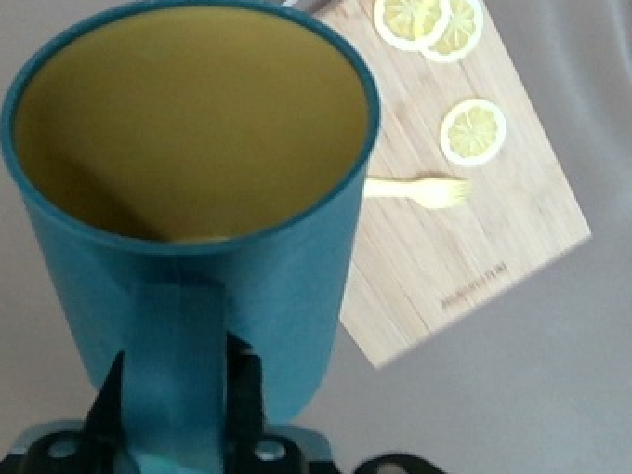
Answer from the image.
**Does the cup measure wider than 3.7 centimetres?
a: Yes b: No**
a

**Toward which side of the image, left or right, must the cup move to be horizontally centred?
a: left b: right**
b

